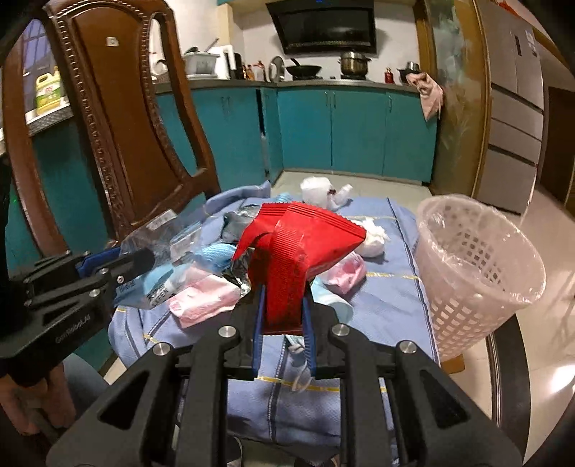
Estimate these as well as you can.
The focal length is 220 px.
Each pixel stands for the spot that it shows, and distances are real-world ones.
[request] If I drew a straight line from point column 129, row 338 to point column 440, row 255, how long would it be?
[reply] around 38.5 cm
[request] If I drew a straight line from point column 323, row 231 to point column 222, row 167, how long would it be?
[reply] around 105.2 cm
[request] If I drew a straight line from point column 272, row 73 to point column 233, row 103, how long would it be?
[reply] around 109.1 cm
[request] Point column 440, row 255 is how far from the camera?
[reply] around 22.2 cm
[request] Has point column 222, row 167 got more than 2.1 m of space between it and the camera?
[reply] nope
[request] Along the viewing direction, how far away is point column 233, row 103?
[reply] around 101.4 cm
